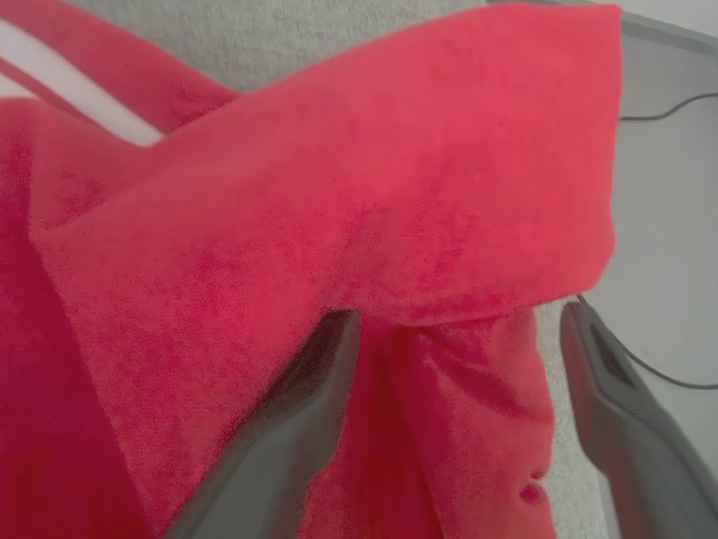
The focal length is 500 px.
What depth would a depth sensor at the camera report for the spot at pixel column 703, row 227?
Options: 47.3cm | 33.6cm | 23.9cm | 66.6cm
Answer:
66.6cm
In this picture, how far from the camera is the spot at pixel column 669, row 372?
Options: 13.5cm | 59.9cm | 28.4cm | 6.4cm
Answer:
59.9cm
What is the direct line distance between the spot at pixel column 712, row 224 and the spot at pixel column 665, row 221?
Options: 10.2cm | 5.3cm
Answer:
10.2cm
